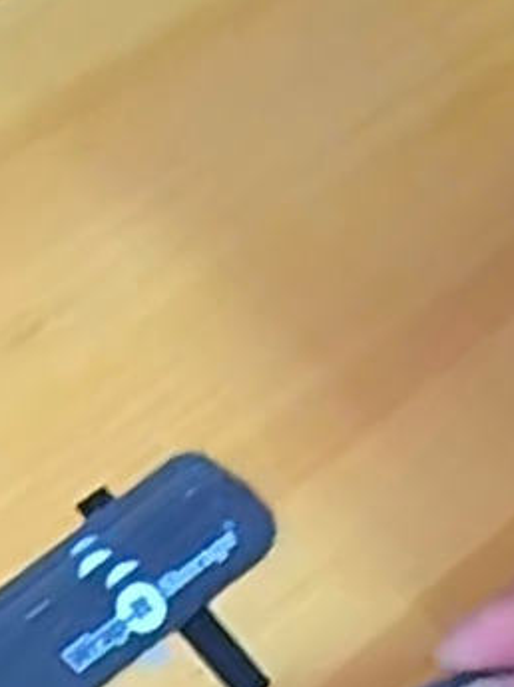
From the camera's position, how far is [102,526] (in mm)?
366

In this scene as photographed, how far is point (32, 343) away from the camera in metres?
0.40

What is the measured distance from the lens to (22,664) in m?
0.34

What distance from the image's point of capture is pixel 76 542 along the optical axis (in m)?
0.36

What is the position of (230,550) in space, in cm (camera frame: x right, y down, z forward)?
(-0.7, 5.6, 36.6)

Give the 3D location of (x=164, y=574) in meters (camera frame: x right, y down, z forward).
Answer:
(-0.024, 0.061, 0.360)

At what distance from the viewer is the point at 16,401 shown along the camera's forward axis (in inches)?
15.06

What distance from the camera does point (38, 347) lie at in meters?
0.40

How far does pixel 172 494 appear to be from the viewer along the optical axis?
14.69 inches

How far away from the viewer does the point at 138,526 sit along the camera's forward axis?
366mm

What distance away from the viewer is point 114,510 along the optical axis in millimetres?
369
